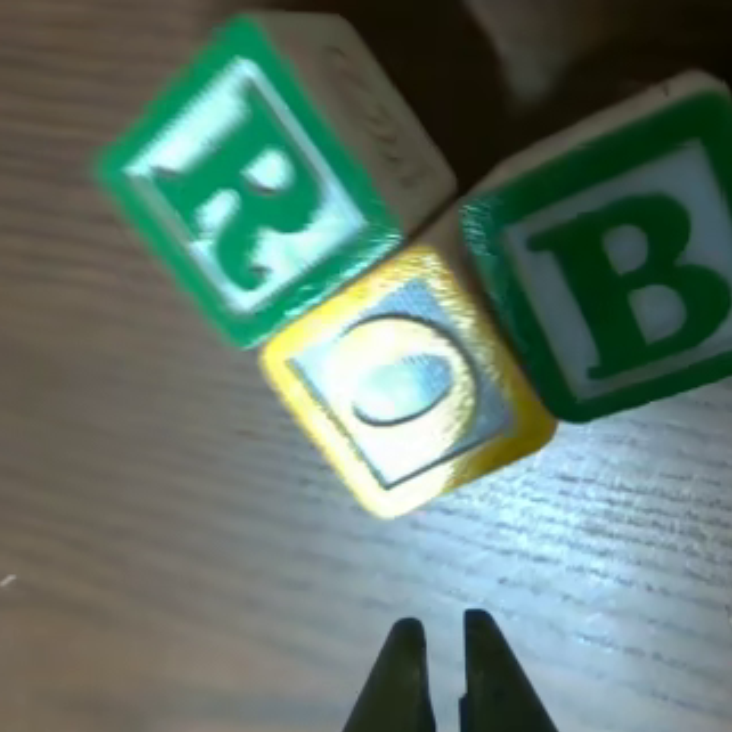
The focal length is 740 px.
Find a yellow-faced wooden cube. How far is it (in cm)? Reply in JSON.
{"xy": [393, 372], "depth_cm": 9.5}
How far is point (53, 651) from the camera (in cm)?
19.3
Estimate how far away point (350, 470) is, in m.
0.104
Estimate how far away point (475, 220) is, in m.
0.083
